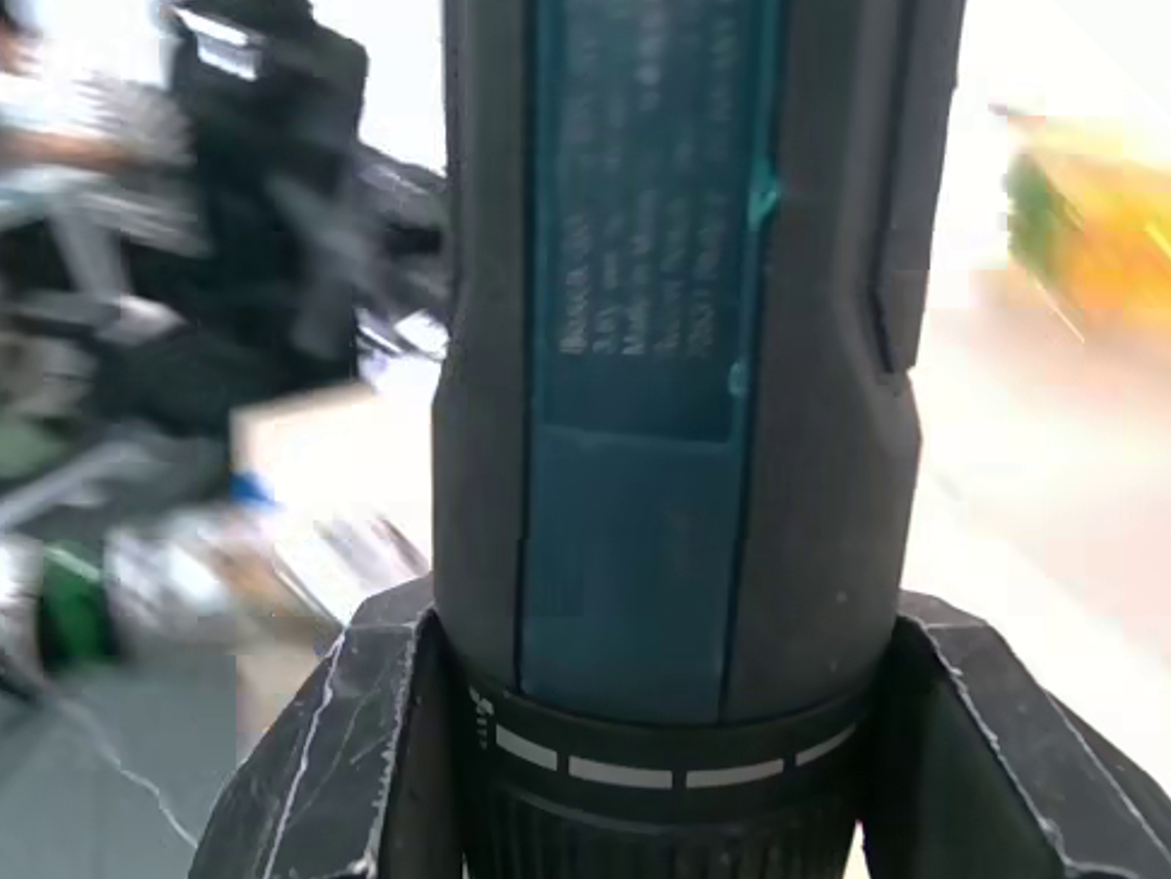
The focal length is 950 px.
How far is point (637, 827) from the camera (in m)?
0.071
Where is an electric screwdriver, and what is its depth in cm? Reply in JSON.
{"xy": [697, 109], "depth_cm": 5.6}
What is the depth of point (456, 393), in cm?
6.6
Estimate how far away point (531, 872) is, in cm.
7.7
